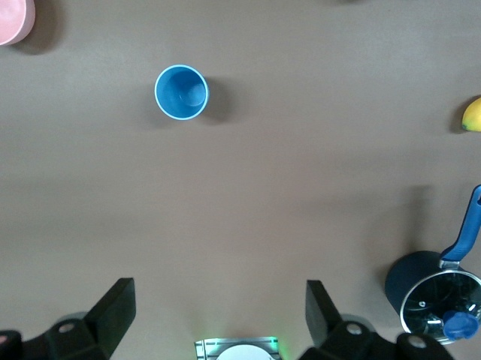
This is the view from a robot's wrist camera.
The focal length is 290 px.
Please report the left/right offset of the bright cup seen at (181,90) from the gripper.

It's 96 millimeters to the left.

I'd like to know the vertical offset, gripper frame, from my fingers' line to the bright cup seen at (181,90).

Nudge it 181 millimeters up.

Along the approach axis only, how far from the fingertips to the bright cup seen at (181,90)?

Around 385 millimeters forward.

